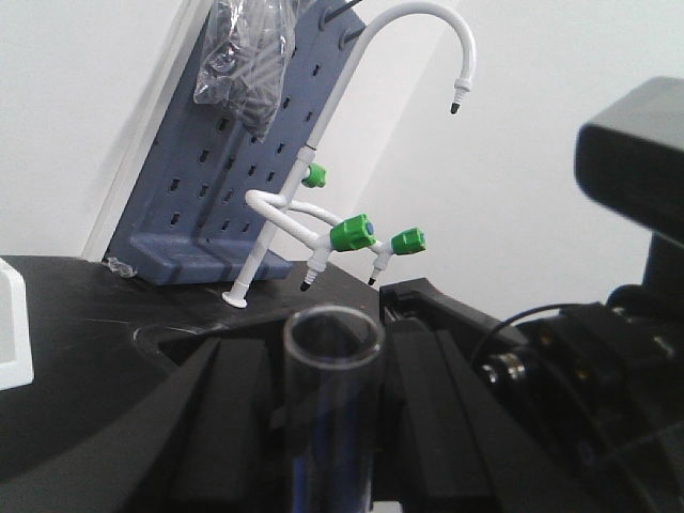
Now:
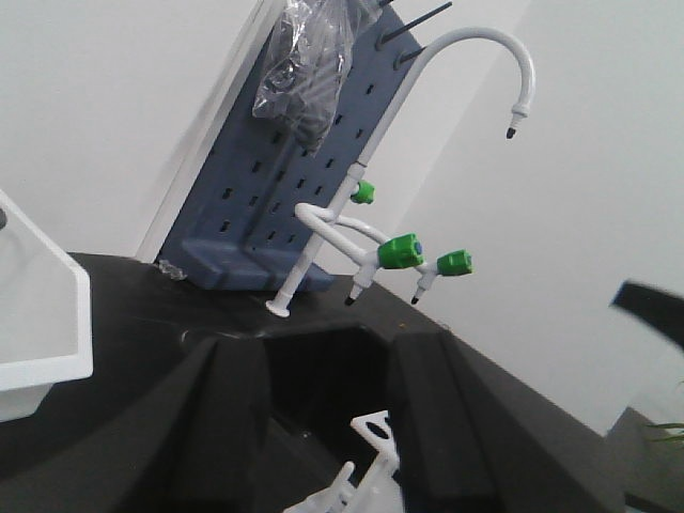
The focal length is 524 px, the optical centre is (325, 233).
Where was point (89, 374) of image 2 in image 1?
[29, 380]
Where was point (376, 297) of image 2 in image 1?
[334, 281]
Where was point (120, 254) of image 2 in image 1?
[64, 254]
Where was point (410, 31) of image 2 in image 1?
[353, 9]
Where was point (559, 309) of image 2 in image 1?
[513, 279]
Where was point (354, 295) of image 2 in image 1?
[309, 280]
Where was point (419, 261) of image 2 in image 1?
[371, 241]
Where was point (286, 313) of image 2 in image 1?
[244, 303]
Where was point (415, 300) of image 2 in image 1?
[372, 281]
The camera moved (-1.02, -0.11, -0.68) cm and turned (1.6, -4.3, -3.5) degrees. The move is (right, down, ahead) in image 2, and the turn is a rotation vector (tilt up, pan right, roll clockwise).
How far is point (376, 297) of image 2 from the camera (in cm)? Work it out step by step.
Same point in image 1: (334, 281)
Lens distortion: small
Without the rotation = (334, 281) rotated by (-1.6, 4.3, 3.5) degrees = (370, 298)
Parallax in x = 370 − 376 = -6 px, too small to triangulate
Depth ≈ 133.2 cm
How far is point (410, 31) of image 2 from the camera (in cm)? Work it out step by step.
Same point in image 1: (353, 9)
Lens distortion: small
Without the rotation = (353, 9) rotated by (-1.6, 4.3, 3.5) degrees = (405, 28)
Parallax in x = 405 − 410 = -5 px, too small to triangulate
Depth ≈ 102.4 cm
